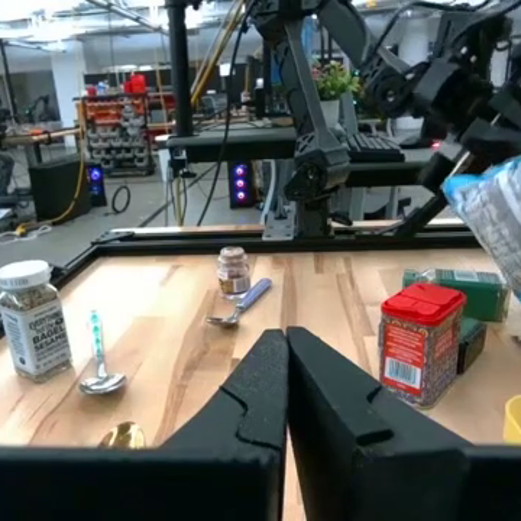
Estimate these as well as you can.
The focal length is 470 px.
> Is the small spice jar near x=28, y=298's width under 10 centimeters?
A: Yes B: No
A
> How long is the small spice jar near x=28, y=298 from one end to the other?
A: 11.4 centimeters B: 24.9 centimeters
A
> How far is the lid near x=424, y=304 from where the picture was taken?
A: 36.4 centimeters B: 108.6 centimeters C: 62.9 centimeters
A
